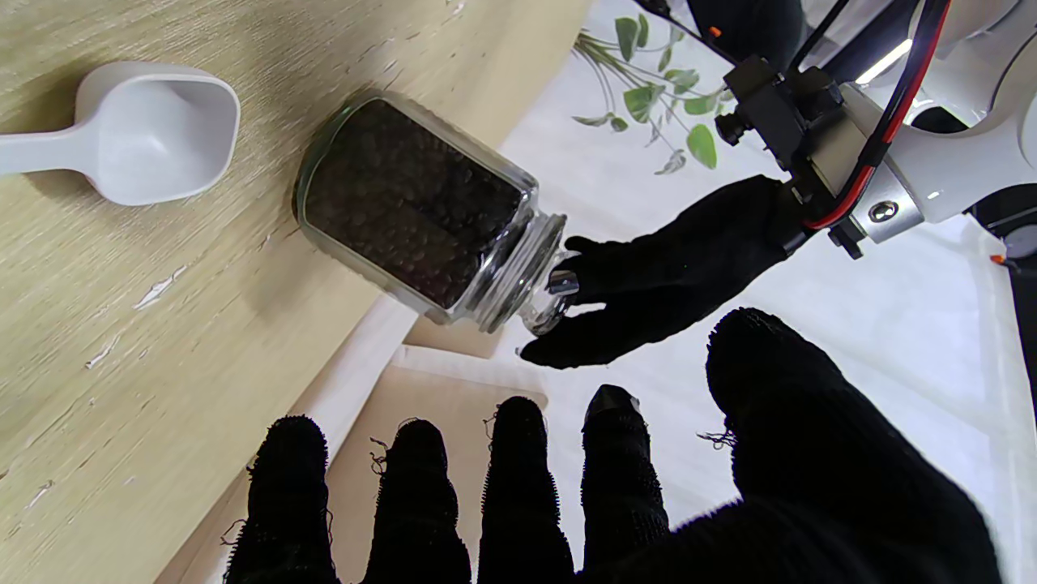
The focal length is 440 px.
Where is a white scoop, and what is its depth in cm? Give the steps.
Position in the image: (130, 130)
Opposite edges: (112, 202), (126, 60)
Apparent size = √((126 − 112)² + (202 − 60)²) = 143 px
Actual size ≈ 4.1 cm
Depth = focal length × actual size / apparent size = 440 × 4.1 / 143 = 12.6 cm
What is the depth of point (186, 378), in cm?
27.2
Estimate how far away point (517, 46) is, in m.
0.52
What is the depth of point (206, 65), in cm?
15.8
